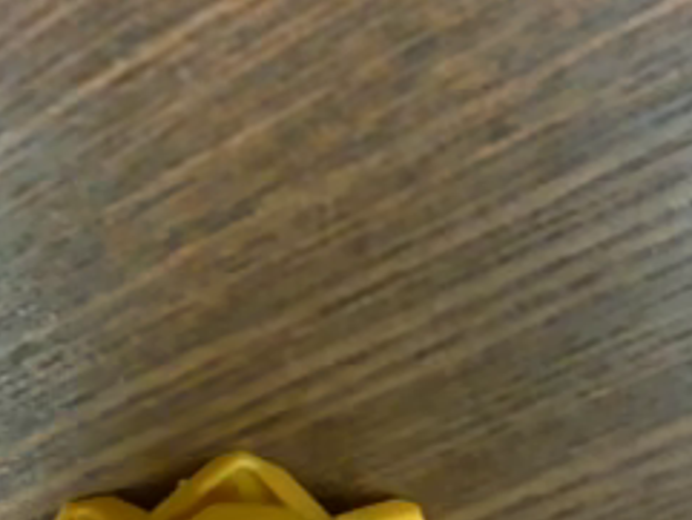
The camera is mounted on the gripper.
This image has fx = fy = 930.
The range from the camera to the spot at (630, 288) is 8.3 cm.
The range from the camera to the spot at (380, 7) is 7.3 cm.
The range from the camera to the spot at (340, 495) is 8.8 cm.
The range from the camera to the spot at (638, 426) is 8.8 cm.
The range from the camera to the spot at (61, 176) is 7.6 cm.
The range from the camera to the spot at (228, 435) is 8.5 cm.
